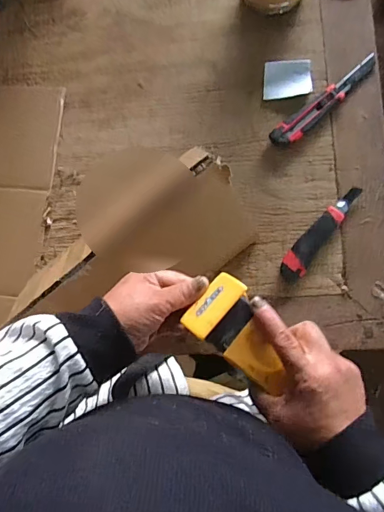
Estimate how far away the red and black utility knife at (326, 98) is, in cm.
67.9
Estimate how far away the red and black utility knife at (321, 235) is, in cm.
66.0
